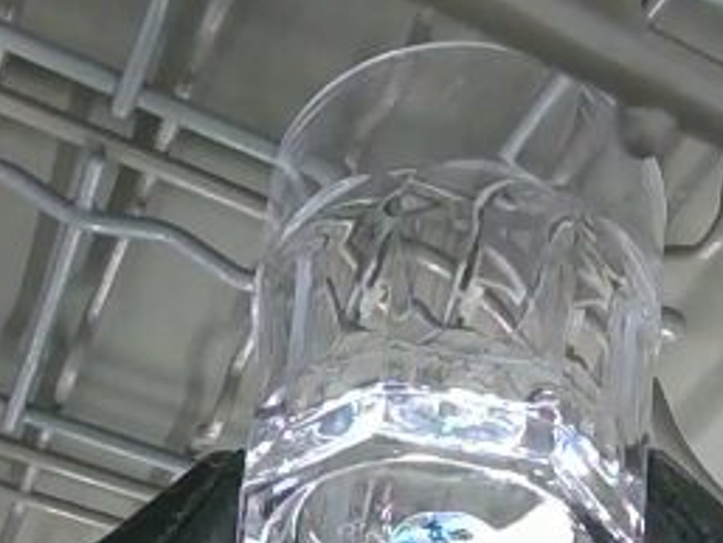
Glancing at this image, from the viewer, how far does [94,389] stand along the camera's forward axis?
23.2 cm

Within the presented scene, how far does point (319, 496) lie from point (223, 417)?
110 millimetres

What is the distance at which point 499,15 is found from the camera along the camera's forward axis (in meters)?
0.075

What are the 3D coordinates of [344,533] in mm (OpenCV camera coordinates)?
(-2, 31, 128)

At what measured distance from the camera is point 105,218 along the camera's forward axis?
0.640 feet

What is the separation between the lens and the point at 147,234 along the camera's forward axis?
0.197 meters

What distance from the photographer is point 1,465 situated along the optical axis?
9.83 inches

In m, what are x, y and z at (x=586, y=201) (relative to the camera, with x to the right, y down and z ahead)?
(0.029, -0.009, 0.142)

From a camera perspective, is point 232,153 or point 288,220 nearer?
point 288,220

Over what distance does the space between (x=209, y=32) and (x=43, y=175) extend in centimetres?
4.3

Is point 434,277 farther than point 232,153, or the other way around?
point 232,153

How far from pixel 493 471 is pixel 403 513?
1.3 centimetres

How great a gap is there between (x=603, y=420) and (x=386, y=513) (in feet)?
0.089

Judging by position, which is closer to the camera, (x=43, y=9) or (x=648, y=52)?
(x=648, y=52)

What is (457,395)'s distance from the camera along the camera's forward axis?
0.118 m

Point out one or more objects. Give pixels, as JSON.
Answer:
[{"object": "tiny clear glass", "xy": [445, 361]}]

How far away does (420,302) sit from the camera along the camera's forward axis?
127 mm

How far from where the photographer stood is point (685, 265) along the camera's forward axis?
0.202 metres
